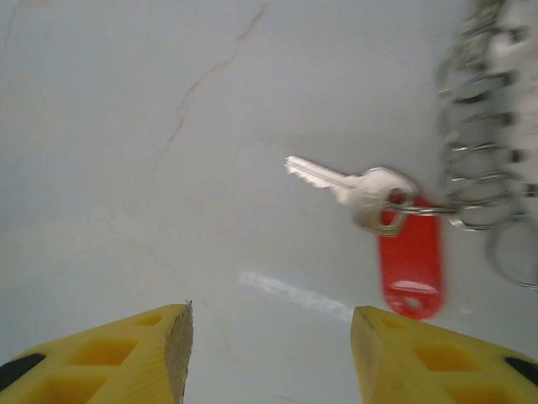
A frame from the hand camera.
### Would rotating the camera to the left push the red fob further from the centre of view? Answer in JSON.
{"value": "yes"}

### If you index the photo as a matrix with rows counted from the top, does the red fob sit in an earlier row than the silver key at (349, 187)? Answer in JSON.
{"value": "no"}

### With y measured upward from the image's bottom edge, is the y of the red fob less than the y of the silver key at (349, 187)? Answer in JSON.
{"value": "yes"}

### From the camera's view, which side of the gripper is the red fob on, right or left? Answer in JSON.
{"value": "right"}

